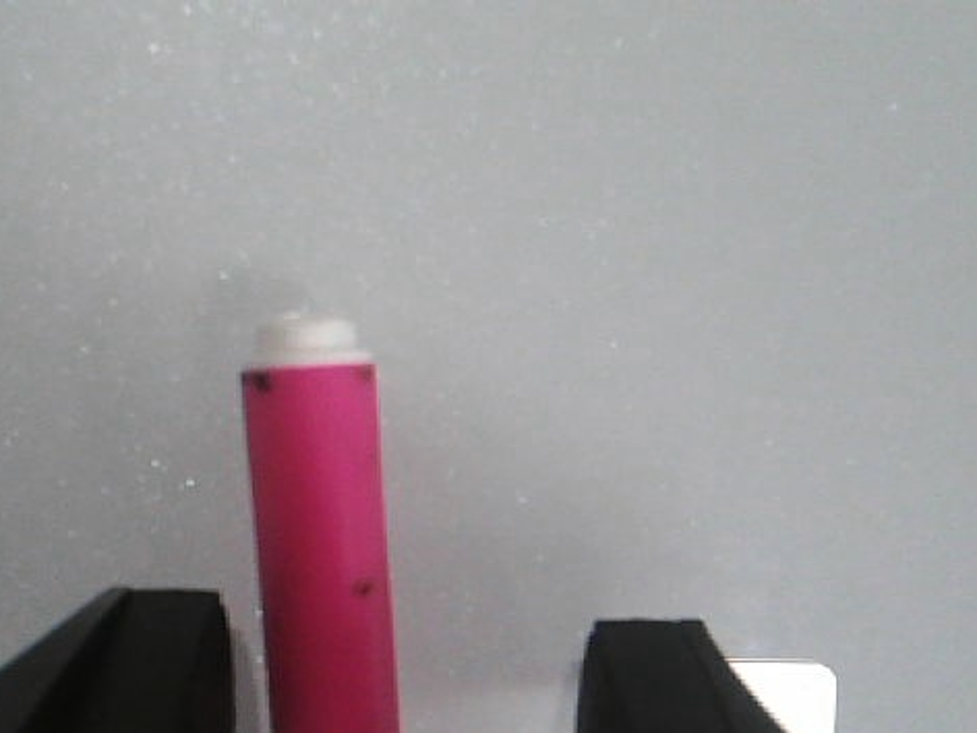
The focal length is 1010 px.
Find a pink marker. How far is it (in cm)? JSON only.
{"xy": [323, 663], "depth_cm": 11.4}
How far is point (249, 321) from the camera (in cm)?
12.5
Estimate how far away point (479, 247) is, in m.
0.128
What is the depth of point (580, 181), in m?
0.128
